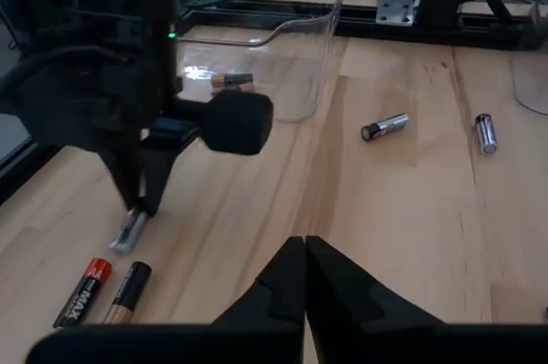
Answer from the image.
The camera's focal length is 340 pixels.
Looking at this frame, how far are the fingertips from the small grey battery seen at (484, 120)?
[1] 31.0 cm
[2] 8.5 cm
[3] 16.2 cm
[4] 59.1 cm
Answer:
1
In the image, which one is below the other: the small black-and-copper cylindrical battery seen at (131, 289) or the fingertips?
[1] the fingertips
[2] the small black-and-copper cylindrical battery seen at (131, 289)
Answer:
2
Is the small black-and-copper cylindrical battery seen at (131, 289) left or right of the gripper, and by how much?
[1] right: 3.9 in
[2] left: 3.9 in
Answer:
2
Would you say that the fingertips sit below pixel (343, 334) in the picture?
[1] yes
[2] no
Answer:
2
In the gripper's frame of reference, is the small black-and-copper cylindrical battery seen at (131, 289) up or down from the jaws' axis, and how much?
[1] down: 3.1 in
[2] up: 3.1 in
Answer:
1
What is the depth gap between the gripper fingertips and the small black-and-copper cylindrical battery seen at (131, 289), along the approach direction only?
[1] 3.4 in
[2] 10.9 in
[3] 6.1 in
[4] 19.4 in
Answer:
1
